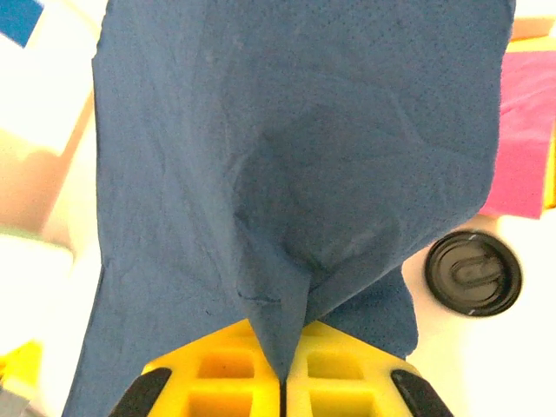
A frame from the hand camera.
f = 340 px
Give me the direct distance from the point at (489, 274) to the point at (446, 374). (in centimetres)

About 12.8 cm

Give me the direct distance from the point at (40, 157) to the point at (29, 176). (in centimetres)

About 4.5 cm

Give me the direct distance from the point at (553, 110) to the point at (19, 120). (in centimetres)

About 85.6 cm

